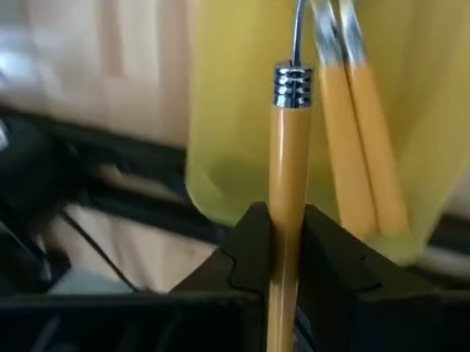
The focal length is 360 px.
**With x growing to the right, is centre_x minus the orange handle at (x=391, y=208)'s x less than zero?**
yes

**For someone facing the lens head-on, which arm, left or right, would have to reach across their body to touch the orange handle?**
right

